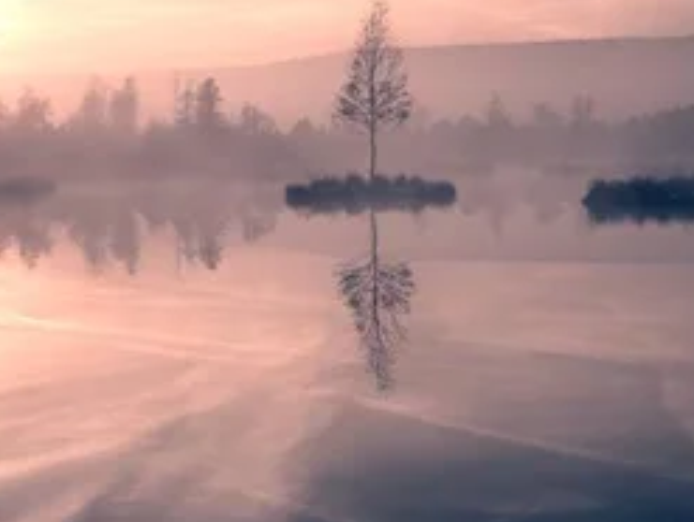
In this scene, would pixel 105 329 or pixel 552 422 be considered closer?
pixel 552 422

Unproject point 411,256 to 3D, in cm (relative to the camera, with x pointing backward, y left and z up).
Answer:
(-4543, -249, 18)

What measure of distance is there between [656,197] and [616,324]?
4220 centimetres

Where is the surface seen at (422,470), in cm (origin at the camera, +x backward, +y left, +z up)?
(-1663, -105, -286)

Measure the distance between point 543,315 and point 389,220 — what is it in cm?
3717

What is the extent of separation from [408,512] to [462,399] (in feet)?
20.0

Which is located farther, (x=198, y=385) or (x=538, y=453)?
(x=198, y=385)

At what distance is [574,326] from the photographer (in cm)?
2827

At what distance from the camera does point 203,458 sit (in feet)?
56.9

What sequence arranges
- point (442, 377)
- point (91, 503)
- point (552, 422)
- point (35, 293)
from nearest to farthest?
point (91, 503) < point (552, 422) < point (442, 377) < point (35, 293)

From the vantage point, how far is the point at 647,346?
2553 centimetres

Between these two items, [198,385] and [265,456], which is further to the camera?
[198,385]

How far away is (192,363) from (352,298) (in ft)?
32.0

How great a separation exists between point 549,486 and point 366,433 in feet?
11.8

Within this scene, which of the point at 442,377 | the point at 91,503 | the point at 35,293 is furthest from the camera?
the point at 35,293

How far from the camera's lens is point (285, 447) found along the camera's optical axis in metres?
17.8

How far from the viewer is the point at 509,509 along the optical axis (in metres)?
14.9

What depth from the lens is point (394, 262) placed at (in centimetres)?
4320

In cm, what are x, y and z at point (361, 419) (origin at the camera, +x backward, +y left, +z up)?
(-1939, -23, -253)

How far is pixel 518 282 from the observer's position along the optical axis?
37.6m

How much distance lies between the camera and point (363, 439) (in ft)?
59.7

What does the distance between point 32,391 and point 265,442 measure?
6.11 meters

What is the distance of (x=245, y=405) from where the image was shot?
2047cm
